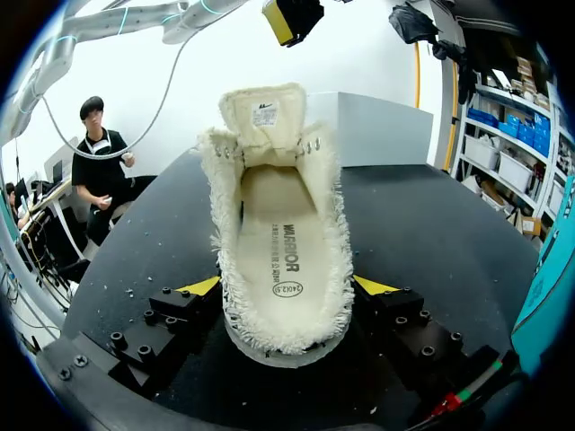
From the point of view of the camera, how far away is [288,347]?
6.4cm

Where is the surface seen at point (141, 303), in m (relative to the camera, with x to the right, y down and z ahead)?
(-0.117, 0.072, 0.104)

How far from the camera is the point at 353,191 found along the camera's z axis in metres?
0.257

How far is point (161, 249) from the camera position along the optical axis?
15.9 centimetres

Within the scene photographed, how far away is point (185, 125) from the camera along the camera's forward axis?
1.270m

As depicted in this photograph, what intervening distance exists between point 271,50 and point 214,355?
5.543 ft

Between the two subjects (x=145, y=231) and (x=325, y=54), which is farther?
(x=325, y=54)

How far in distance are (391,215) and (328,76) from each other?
1.579 m

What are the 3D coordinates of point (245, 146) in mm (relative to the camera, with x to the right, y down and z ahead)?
(-40, -63, 170)

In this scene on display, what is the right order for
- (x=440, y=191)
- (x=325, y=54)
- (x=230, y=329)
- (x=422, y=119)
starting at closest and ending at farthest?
(x=230, y=329) < (x=440, y=191) < (x=422, y=119) < (x=325, y=54)

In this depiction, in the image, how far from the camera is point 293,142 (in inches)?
6.57

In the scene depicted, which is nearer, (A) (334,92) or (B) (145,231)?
(B) (145,231)

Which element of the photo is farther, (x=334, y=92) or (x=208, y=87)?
(x=208, y=87)

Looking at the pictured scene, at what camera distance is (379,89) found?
1.361 meters

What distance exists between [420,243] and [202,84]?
163.1 centimetres

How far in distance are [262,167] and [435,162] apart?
2256 millimetres

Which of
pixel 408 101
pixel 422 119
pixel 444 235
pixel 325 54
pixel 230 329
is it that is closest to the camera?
pixel 230 329

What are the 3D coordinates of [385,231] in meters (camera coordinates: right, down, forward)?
(0.102, 0.019, 0.181)

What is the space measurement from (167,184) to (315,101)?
345mm

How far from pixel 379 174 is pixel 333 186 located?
0.256m

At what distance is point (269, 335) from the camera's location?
0.227ft

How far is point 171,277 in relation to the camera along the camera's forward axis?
5.14 inches

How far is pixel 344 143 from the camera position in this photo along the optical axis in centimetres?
31.9
